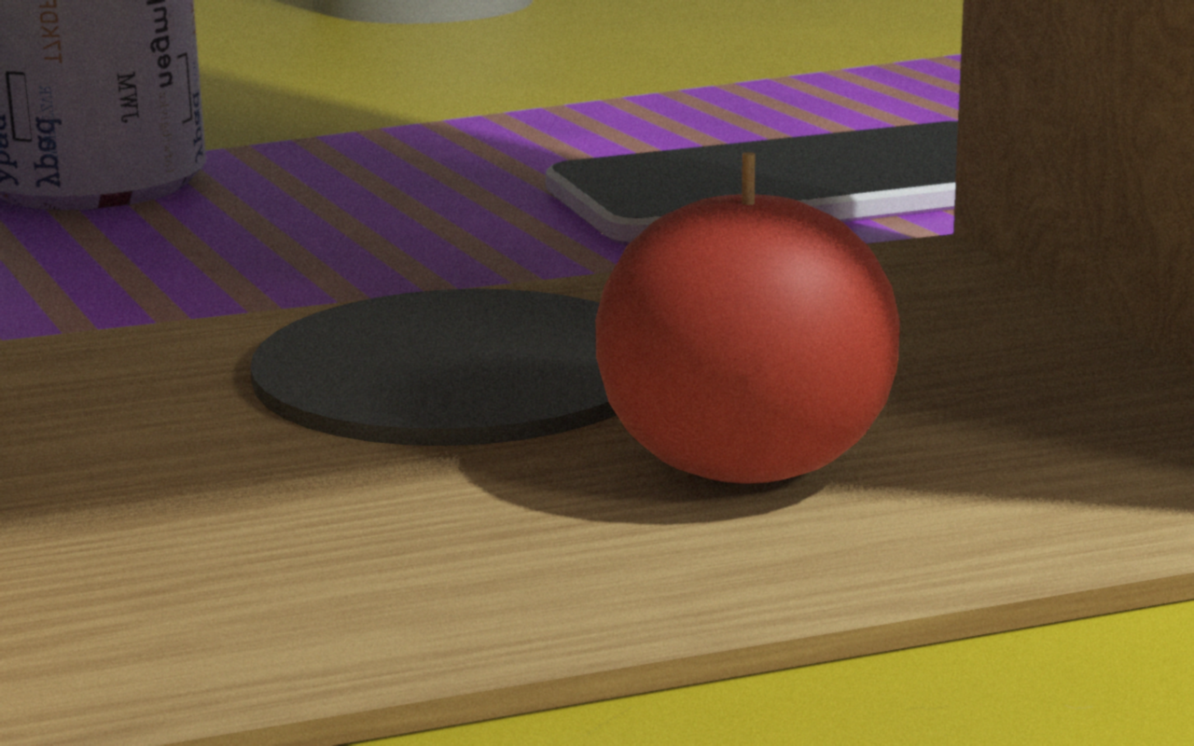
the coaster at x=437, y=367 z distance from camera (cm)	50.5
deeper of the spot at pixel x=802, y=356 and the phone at x=782, y=169	phone at x=782, y=169
proximity winner the spot at pixel x=610, y=683 vs the spot at pixel x=1011, y=77	spot at pixel x=610, y=683
